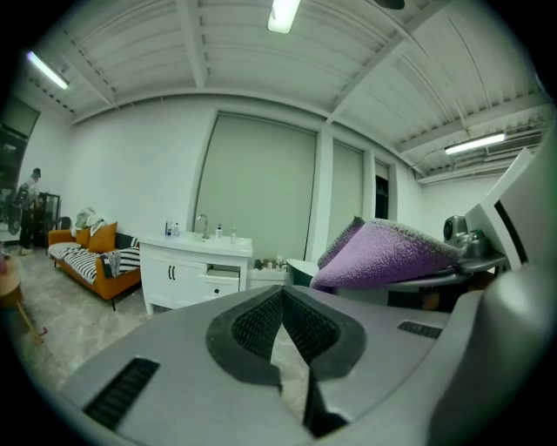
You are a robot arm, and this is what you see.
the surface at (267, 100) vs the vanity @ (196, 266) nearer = the vanity @ (196, 266)
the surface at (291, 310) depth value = 9 cm
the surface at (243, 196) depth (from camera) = 161 cm
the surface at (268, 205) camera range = 169 cm
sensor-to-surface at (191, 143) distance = 127 cm
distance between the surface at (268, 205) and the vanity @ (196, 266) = 110 cm
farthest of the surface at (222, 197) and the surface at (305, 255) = the surface at (305, 255)
